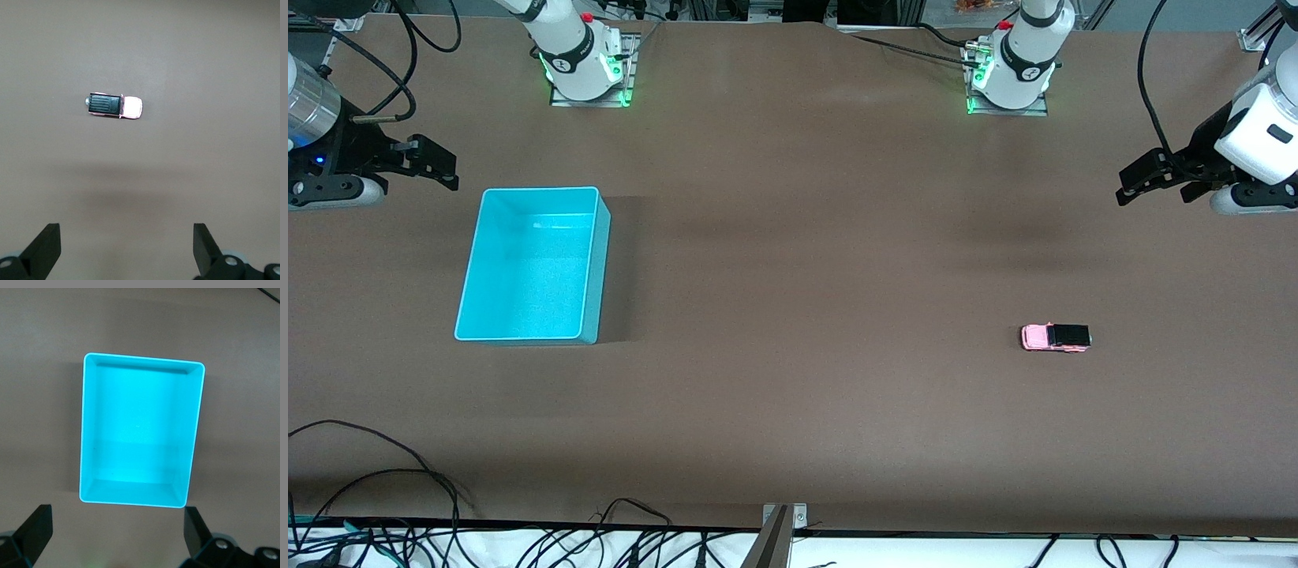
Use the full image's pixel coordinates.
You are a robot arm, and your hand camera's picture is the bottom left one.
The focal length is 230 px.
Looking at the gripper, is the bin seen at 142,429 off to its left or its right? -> right
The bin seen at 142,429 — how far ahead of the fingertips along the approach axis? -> 410mm
